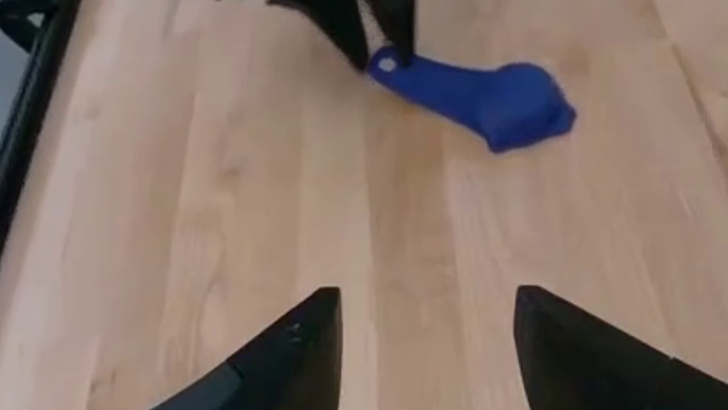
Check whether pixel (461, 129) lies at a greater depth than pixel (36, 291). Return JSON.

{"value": false}

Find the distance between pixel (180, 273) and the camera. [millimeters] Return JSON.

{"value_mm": 368}

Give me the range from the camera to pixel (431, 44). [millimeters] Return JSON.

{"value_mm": 387}

